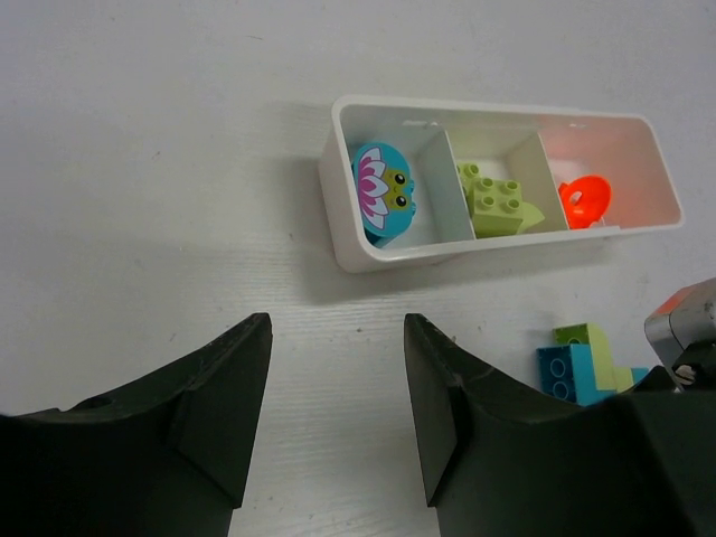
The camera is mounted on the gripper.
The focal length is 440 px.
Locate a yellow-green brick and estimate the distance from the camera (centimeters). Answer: (593, 348), 30.7cm
